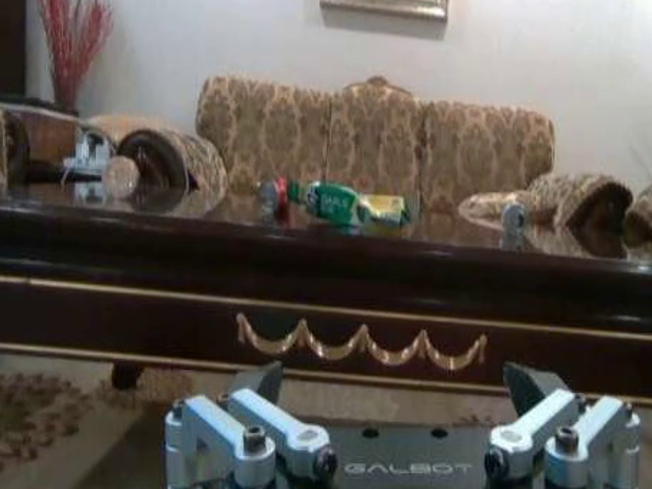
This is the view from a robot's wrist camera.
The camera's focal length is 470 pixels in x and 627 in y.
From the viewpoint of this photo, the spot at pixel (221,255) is 2.7 feet away.
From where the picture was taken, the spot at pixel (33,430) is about 4.4 feet away.
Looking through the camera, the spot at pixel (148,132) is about 6.7 feet away.
